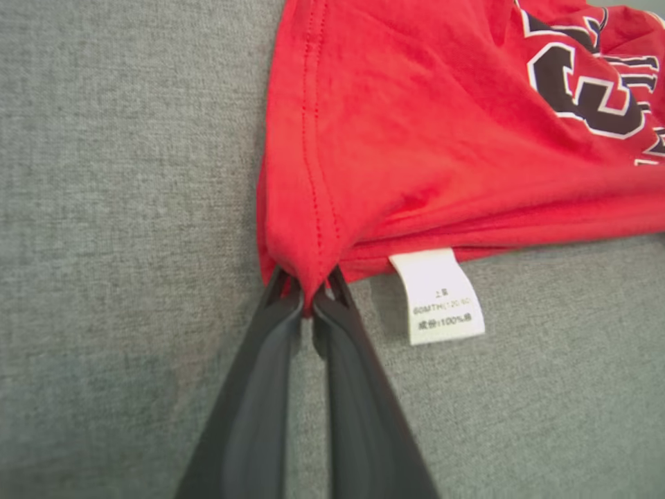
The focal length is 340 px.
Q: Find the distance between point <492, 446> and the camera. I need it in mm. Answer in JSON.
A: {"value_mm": 131}
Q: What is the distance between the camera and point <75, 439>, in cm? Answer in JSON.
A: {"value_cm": 7.5}
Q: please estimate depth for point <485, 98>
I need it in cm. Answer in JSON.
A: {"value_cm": 16.3}
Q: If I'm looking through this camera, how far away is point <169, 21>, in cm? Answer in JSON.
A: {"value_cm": 11.0}
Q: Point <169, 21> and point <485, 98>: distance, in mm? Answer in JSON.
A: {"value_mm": 141}
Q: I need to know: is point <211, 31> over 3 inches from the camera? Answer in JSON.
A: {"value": true}
